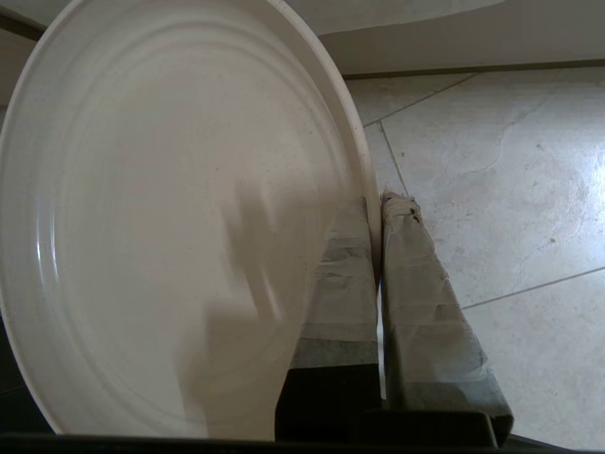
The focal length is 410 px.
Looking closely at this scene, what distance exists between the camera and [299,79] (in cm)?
15.3

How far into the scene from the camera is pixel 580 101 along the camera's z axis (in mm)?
524

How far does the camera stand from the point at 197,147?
182mm

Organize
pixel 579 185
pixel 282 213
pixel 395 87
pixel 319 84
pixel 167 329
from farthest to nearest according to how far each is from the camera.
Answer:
pixel 395 87, pixel 579 185, pixel 167 329, pixel 282 213, pixel 319 84

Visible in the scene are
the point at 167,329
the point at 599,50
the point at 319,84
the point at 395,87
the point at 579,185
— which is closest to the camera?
the point at 319,84

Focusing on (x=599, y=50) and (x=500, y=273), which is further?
(x=500, y=273)

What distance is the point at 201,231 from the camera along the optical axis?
185 mm

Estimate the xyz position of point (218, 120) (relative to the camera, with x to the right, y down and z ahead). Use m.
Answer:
(-0.035, -0.045, 0.175)

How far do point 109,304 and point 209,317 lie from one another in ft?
0.177

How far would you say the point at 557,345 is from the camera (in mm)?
545

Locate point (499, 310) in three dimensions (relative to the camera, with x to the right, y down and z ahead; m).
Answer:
(0.295, 0.125, 0.579)

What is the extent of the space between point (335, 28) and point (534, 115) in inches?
12.85

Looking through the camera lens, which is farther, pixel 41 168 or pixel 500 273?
pixel 500 273

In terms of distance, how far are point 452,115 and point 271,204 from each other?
0.523m

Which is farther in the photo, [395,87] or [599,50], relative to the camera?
[395,87]

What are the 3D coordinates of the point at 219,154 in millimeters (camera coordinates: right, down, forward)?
(-35, -31, 178)

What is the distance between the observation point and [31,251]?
204mm

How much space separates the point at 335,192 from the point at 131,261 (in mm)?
109

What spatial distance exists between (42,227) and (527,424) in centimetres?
64.8

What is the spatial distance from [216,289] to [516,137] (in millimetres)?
540

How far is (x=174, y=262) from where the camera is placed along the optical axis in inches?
7.56

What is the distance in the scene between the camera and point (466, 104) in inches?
23.31

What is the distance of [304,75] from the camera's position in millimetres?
150
